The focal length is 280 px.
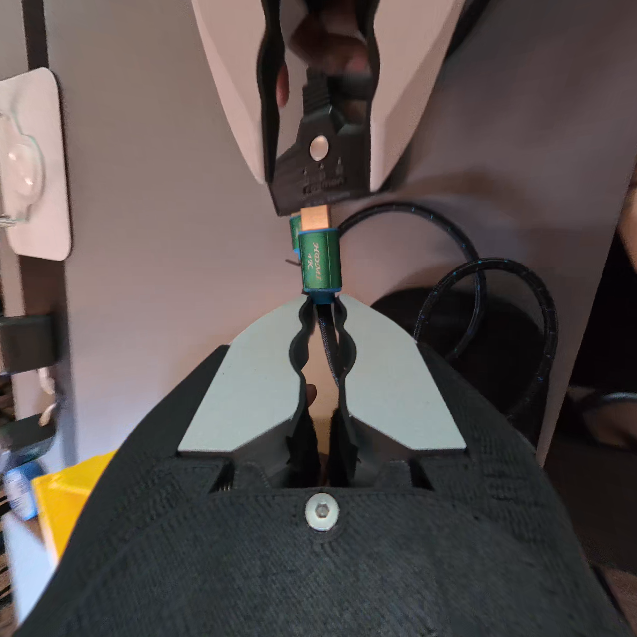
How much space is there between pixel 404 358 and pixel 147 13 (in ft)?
1.318

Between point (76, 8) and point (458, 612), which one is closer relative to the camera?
point (458, 612)

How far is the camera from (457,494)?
2.15 inches

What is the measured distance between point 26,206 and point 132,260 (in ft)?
0.709

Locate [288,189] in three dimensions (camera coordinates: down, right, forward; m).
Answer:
(-0.098, -0.022, 0.214)

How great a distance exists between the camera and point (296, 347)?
0.096 meters

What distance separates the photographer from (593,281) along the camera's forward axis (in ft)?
0.527

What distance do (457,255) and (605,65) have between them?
11.7 centimetres

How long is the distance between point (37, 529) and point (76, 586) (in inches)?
28.26

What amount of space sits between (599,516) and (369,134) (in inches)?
12.01

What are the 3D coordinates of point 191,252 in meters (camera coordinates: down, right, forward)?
(-0.068, -0.131, 0.293)

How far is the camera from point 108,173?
32.9 cm

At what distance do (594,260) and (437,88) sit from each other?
0.472ft

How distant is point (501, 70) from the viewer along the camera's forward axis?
0.165 metres

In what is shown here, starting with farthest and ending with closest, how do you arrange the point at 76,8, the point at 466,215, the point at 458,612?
1. the point at 76,8
2. the point at 466,215
3. the point at 458,612

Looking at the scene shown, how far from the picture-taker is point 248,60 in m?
0.088

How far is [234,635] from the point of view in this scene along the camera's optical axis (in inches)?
1.49

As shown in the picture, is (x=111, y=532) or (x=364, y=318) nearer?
(x=111, y=532)

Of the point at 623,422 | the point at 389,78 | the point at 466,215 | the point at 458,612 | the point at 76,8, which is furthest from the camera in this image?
the point at 623,422

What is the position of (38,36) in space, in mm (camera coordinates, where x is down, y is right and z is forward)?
(-339, -336, 346)

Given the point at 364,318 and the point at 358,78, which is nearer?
the point at 364,318

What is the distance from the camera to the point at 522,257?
0.174m

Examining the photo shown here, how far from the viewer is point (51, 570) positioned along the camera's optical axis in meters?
0.478
